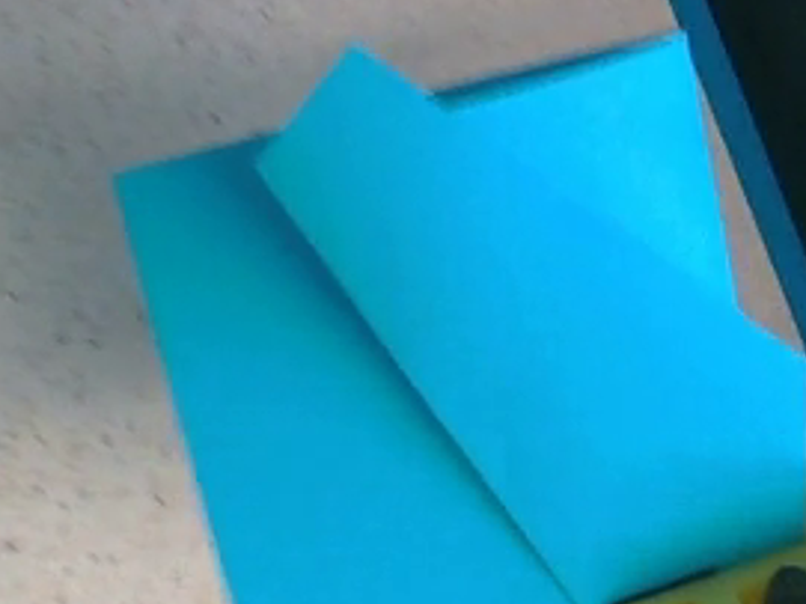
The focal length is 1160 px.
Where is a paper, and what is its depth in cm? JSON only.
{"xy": [391, 584], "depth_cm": 20.7}
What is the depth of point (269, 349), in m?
0.197
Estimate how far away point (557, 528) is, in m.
0.201
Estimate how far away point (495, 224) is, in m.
0.178
